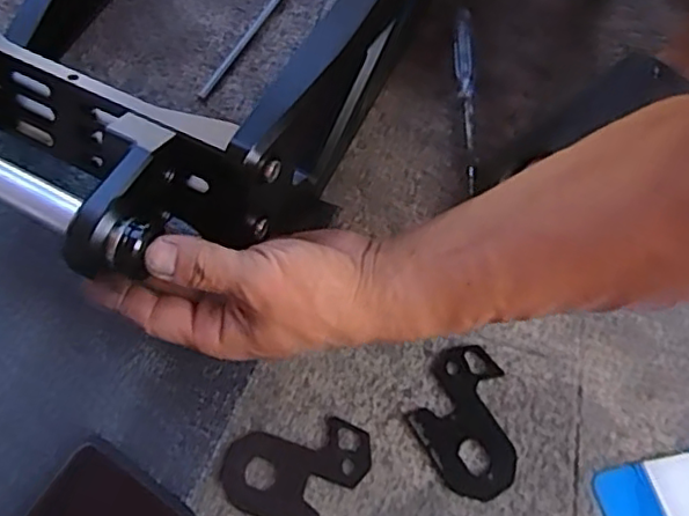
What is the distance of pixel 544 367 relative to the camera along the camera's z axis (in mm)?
409

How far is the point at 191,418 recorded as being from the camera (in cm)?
38.5

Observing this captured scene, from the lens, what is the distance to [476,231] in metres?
0.326

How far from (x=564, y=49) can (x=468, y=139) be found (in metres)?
0.127

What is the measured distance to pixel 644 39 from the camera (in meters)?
0.503

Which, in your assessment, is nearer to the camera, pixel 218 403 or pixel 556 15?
pixel 218 403

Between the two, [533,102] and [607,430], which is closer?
[607,430]

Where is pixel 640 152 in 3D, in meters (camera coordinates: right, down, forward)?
(0.121, -0.046, 0.297)

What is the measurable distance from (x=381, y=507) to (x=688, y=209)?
20.7cm

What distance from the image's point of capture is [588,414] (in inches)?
15.75

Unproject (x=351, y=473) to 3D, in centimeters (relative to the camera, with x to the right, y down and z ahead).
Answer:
(0.2, 10.8, 38.3)

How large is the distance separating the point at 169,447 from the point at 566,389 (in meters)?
0.214

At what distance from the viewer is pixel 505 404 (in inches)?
15.81

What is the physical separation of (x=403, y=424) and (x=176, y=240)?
0.161m

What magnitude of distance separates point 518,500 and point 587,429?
0.175 ft

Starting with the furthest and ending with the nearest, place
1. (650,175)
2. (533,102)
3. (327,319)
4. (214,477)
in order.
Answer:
(533,102)
(214,477)
(327,319)
(650,175)

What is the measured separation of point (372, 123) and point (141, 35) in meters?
0.194

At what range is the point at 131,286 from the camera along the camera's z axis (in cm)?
34.8

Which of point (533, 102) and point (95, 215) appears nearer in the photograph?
point (95, 215)

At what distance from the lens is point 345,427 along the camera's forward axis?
0.393m

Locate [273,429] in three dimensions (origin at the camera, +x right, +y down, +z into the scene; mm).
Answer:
(-40, 89, 392)

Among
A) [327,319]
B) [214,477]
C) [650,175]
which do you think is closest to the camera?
[650,175]

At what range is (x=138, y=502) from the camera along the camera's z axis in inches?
14.50
